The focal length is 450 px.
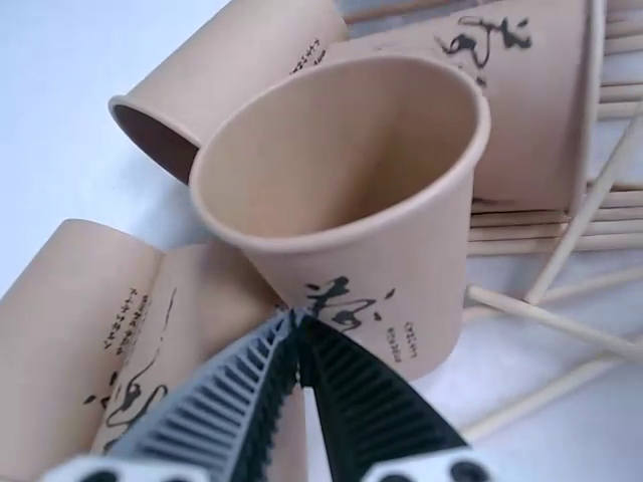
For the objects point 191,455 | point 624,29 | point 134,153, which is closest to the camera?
point 191,455

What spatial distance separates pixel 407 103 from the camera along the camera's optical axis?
0.13 meters

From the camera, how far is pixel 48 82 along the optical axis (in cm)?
29.8

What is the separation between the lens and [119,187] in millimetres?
248

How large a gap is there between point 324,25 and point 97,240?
126mm

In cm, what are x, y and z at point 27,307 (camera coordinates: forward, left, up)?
(16.7, 10.8, -2.4)

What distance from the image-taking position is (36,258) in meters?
0.18

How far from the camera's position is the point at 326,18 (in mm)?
191

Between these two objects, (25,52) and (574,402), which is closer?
(574,402)

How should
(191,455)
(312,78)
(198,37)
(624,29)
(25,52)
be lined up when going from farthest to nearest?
(25,52), (624,29), (198,37), (312,78), (191,455)

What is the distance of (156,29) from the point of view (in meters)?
0.29

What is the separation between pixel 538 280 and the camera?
6.92 inches

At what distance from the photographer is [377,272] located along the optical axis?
10.3 centimetres

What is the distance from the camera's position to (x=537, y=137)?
0.489 feet

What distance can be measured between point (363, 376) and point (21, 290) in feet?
0.46

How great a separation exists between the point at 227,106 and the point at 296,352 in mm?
97

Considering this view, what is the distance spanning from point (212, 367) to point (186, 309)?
0.05 metres

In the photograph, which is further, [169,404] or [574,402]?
[574,402]

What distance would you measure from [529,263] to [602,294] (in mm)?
27

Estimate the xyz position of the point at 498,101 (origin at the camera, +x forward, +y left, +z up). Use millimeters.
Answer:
(148, -57, 45)

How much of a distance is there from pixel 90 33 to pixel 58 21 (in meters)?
0.04

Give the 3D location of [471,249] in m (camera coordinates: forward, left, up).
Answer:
(0.186, -0.061, -0.003)
